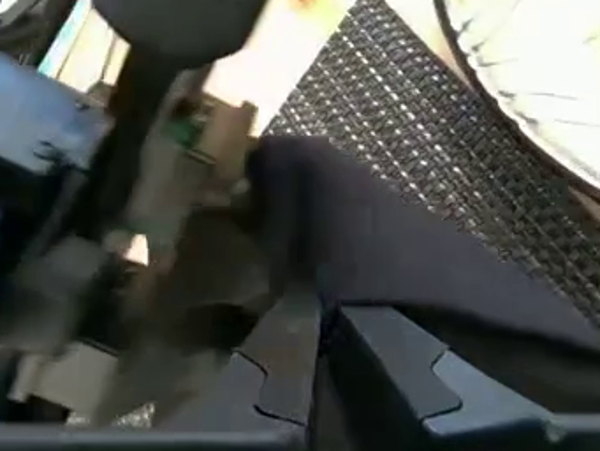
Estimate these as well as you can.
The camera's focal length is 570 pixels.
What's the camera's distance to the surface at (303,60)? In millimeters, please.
237 mm
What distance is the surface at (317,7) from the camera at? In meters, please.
0.234 m
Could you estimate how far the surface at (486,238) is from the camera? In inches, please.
6.7 in
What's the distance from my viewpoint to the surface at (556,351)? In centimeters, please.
11.9 cm
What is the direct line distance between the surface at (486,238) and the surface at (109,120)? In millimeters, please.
112 mm
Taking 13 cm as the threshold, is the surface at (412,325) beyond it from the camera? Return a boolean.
false
